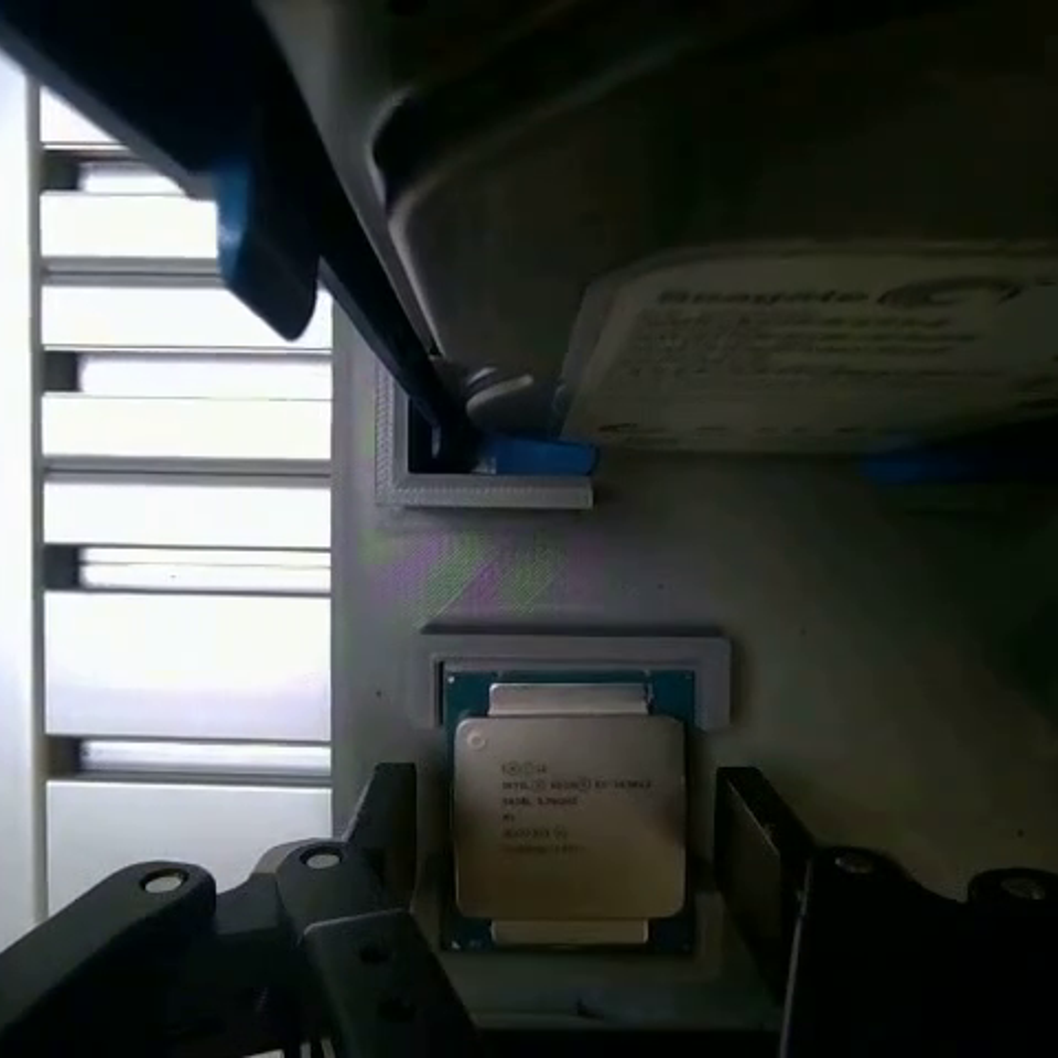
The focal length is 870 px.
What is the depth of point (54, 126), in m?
0.171
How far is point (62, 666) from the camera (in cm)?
17.6
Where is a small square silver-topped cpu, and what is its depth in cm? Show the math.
Position in the image: (569, 803)
Opposite edges: (452, 817), (684, 817)
Apparent span = 684 - 452 = 232 px
Real span ≈ 4.1 cm
Distance = focal length * real span / apparent span = 870 * 4.1 / 232 = 15.4 cm
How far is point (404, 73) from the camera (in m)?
0.033
